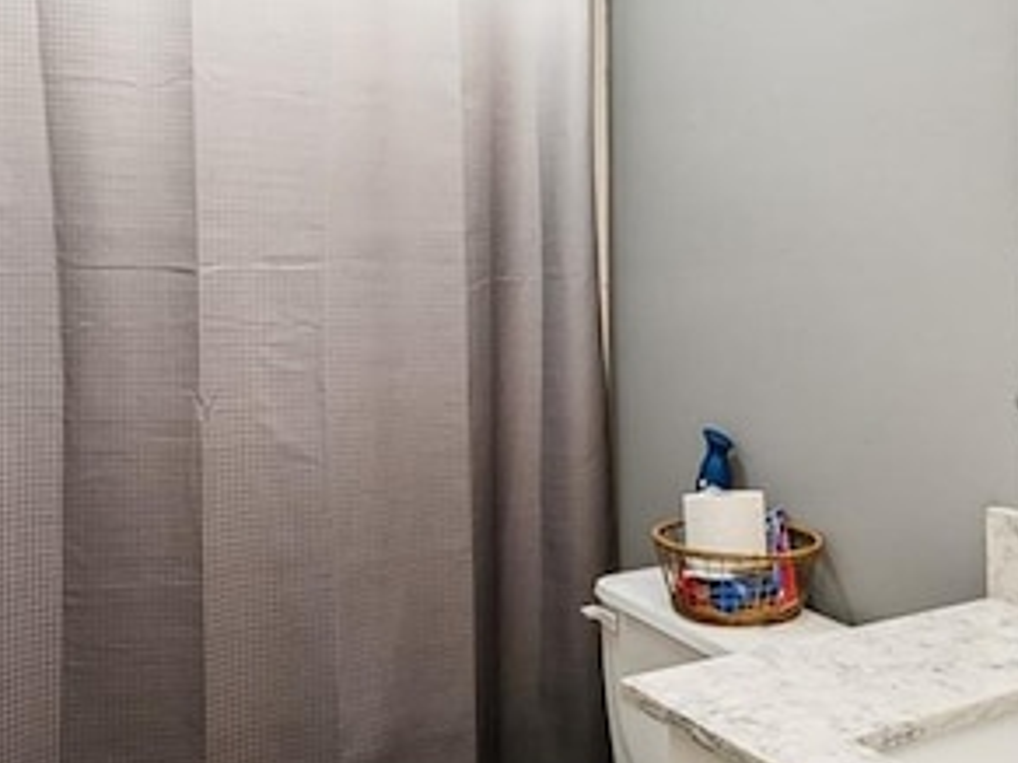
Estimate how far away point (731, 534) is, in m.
1.419
